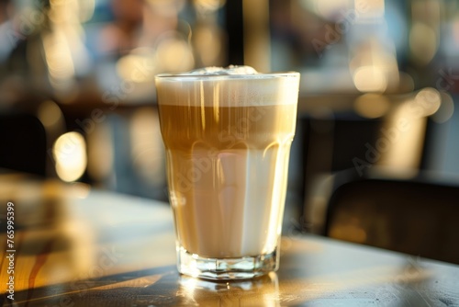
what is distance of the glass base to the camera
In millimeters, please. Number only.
575
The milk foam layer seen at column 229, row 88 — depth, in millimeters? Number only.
559
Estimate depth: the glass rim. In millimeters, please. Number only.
557
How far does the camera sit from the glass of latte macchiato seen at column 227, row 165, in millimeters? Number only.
578
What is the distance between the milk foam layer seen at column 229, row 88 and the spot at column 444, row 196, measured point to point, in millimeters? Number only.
256
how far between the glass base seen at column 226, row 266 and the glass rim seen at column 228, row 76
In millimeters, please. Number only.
115
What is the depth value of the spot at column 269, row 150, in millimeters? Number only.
584
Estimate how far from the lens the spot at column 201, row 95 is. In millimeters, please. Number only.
563
